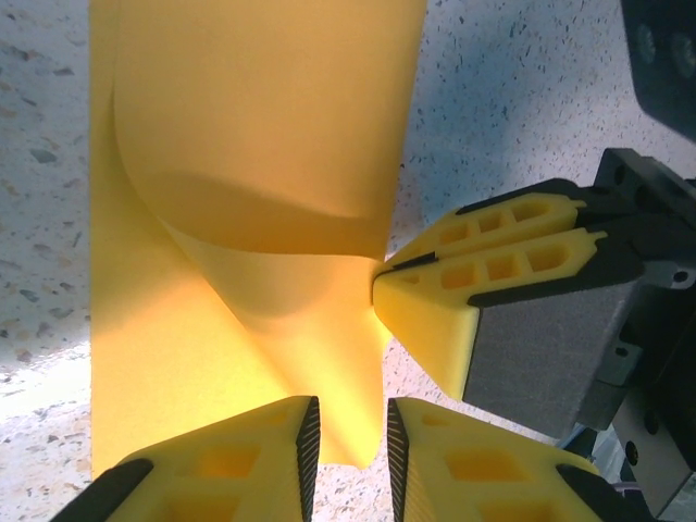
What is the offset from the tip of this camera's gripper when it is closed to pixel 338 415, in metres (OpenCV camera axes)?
(-0.005, 0.021, 0.056)

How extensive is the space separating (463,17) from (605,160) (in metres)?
0.07

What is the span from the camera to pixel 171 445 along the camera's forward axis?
0.221 feet

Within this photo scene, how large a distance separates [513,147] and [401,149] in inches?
3.06

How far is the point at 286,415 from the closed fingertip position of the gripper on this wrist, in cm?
2.1

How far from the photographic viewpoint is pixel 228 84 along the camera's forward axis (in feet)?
0.35

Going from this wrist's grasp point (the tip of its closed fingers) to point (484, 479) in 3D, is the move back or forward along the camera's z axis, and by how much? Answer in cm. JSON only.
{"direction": "back", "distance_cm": 2.3}

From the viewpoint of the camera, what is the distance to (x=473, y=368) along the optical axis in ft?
0.37

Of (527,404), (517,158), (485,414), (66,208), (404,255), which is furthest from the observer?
(485,414)

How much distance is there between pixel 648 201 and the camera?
121 mm

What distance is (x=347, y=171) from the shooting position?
0.460ft

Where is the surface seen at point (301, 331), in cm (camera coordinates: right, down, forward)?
(-1.4, 2.1, 12.6)

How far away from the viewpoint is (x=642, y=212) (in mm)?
115

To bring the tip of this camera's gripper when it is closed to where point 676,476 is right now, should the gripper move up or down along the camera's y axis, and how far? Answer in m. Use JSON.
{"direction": "down", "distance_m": 0.018}

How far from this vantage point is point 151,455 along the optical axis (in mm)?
65

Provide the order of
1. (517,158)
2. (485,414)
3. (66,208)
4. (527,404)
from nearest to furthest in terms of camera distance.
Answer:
(66,208) < (527,404) < (517,158) < (485,414)

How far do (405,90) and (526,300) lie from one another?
8.6 cm

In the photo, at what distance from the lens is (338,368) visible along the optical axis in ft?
0.46

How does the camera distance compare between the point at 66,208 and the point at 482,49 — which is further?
the point at 482,49

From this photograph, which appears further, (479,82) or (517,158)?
(517,158)

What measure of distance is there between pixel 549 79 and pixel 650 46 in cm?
10.7

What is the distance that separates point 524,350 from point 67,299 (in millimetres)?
112

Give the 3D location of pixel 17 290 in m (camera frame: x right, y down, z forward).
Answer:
(-0.072, 0.007, 0.091)

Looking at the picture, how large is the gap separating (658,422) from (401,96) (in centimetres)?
12.3

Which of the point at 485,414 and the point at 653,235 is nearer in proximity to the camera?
the point at 653,235

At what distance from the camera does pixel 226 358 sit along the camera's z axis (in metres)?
0.13

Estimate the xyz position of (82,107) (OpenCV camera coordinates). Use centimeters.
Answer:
(-5.7, -3.3, 8.9)
